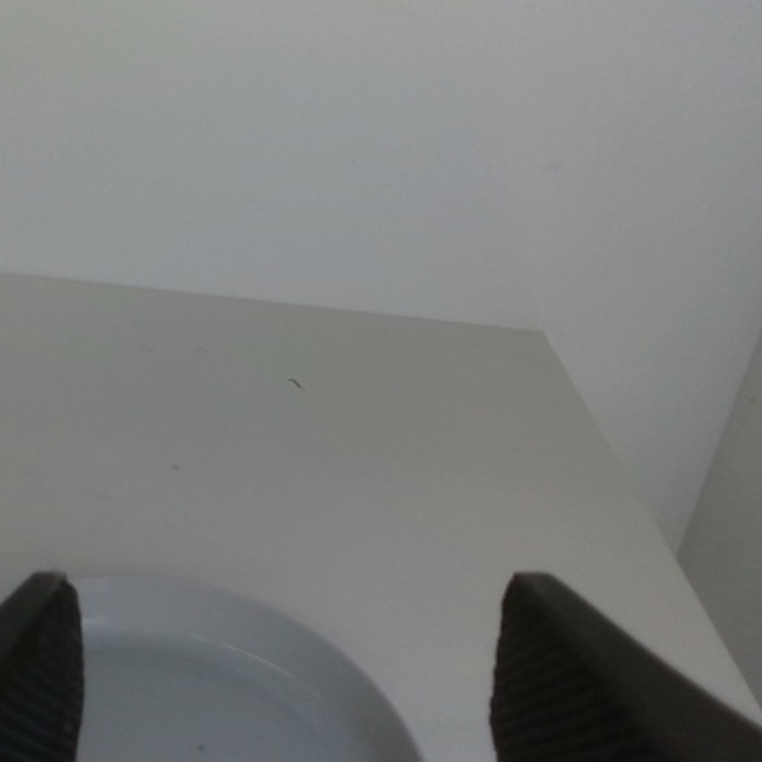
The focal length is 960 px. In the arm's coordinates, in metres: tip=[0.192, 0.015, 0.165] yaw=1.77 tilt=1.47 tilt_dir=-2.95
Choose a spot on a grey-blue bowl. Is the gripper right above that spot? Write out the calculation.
Grey-blue bowl: at (206, 678)
Spot straight below the gripper: below the picture
Offset right in the picture ≈ -0.004 m
Offset up in the picture ≈ 0.160 m
Picture right, in the arm's axes = (cos(yaw), sin(yaw)) = (cos(1.77), sin(1.77)) = (-0.198, 0.980)
Picture up, in the arm's axes = (-sin(yaw), cos(yaw)) = (-0.980, -0.198)
Move = offset right · picture right + offset up · picture up = -0.004 · (-0.198, 0.980) + 0.160 · (-0.980, -0.198) = (-0.156, -0.036) m
Target = tip + move = (0.192, 0.015) + (-0.156, -0.036) = (0.036, -0.021) m
Length of the move = √((-0.156)² + (-0.036)²) = 0.160 m
Lined up (within 0.02 m)? 0.160 ≥ 0.02, so no
